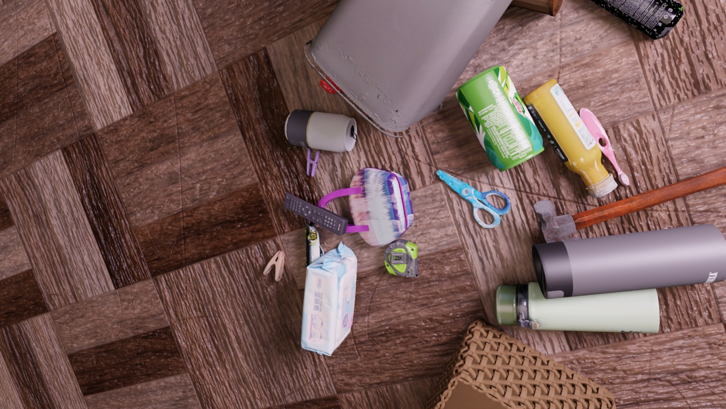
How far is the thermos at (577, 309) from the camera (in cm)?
80.8
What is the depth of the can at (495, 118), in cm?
79.3
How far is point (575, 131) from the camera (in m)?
0.752
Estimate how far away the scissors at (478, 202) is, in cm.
86.5
